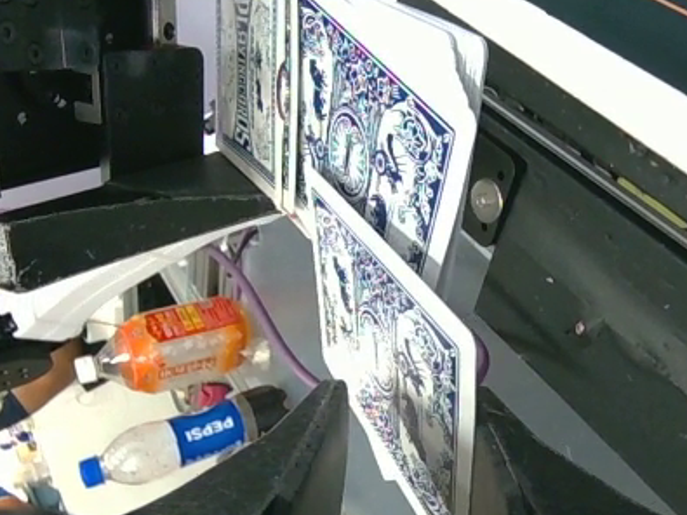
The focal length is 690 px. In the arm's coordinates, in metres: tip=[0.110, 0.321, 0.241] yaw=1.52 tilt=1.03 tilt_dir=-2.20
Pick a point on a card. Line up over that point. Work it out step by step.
Card: at (399, 347)
Where the gripper would land: (403, 391)
Error right in the image ≈ -0.001 m
Error up in the image ≈ 0.011 m
Image right, in the arm's axes = (cos(yaw), sin(yaw)) = (cos(1.52), sin(1.52)) = (0.051, 0.999)
Image up, in the arm's axes = (-sin(yaw), cos(yaw)) = (-0.999, 0.051)
Move = error right · image right + error up · image up = -0.001 · (0.051, 0.999) + 0.011 · (-0.999, 0.051) = (-0.011, 0.000) m
Goal = tip + move = (0.110, 0.321) + (-0.011, 0.000) = (0.099, 0.321) m
Length of the move = √((-0.011)² + 0.000²) = 0.011 m
Lined up before moving (within 0.02 m)? 0.011 < 0.02, so yes
